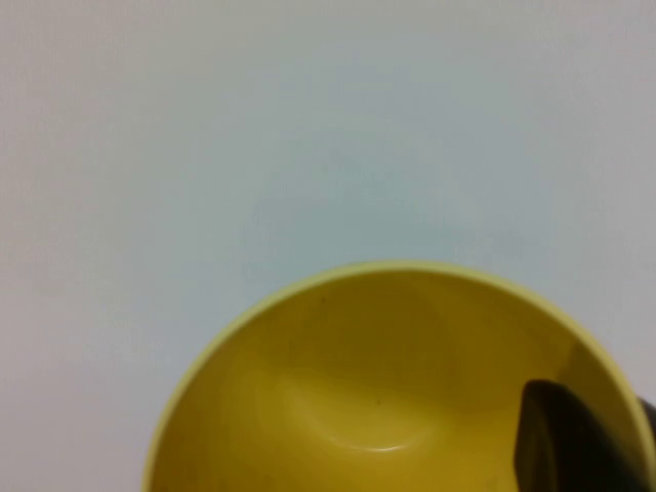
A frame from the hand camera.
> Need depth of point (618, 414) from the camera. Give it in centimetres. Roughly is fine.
10 centimeters.
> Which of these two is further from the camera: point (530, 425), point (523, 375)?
Point (523, 375).
